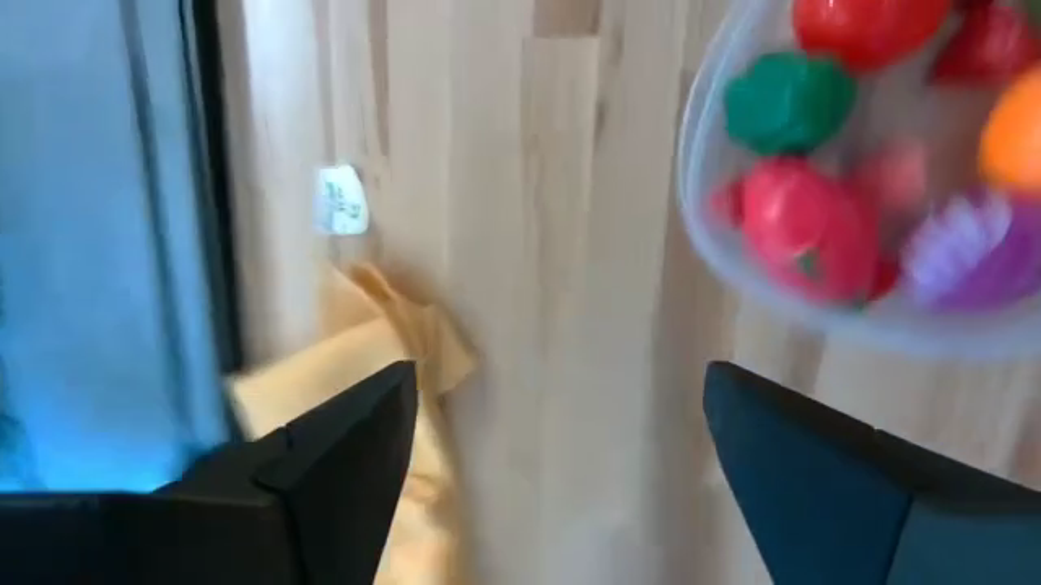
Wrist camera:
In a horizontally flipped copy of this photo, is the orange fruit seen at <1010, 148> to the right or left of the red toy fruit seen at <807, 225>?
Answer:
left
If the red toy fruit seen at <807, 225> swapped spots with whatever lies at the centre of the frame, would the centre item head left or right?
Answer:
right
